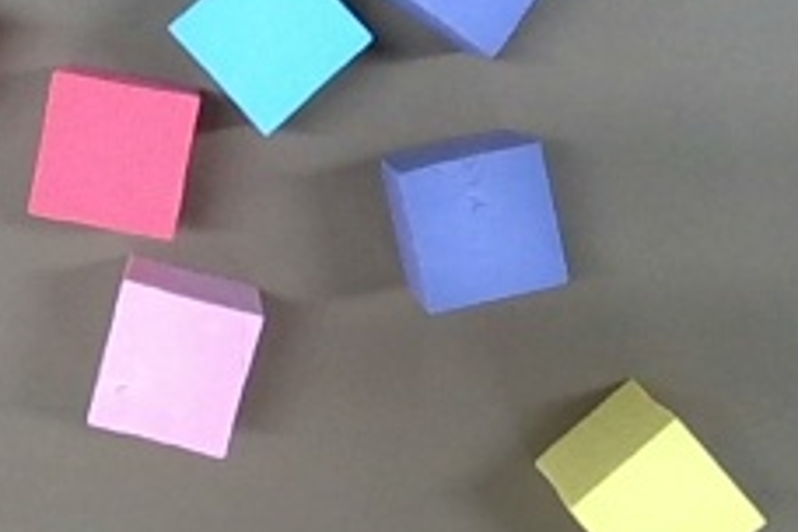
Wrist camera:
Would turning the camera to the right make the light blue block at <271, 33> drift toward the edge of the frame?
yes
Does a rightward nudge carry the light blue block at <271, 33> away from the centre or toward the centre of the image?
toward the centre
If a scanner moves across this frame left to right, which of the yellow block at <628, 470> or the purple block at <474, 201> gets scanned earlier?
the purple block
If this photo were rotated 180 degrees, which side of the yellow block at <628, 470> would the purple block at <474, 201> be on: right or left?
right
